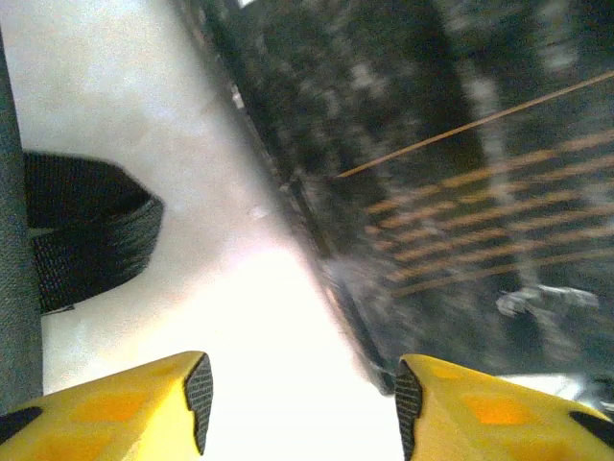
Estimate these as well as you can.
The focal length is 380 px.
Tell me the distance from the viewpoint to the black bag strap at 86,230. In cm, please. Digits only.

12.4

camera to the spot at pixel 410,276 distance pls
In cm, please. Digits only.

14.7

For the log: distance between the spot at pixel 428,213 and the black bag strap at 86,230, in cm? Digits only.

11.7

